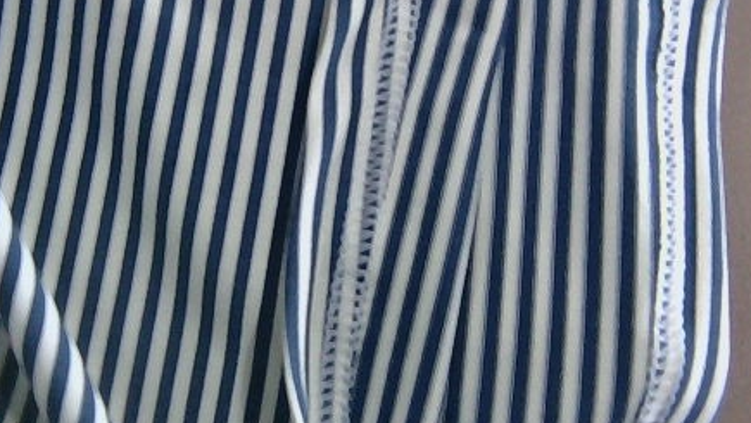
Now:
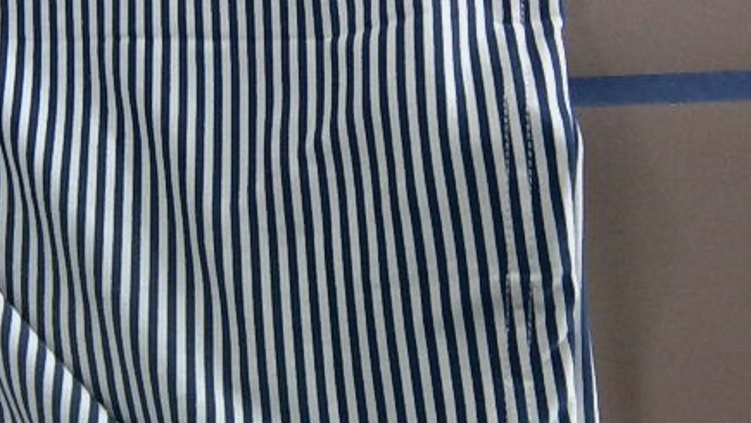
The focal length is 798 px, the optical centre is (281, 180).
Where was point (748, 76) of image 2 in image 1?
out of view
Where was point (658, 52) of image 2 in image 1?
out of view
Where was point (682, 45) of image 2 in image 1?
out of view
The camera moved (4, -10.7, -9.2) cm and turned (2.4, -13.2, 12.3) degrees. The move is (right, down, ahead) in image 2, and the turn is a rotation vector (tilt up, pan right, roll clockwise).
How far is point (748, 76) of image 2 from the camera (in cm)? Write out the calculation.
In image 1: out of view, so can't triangulate
Depth by eye ≈ 25.7 cm
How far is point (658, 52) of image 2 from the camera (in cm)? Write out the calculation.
In image 1: out of view, so can't triangulate
Depth by eye ≈ 26.2 cm
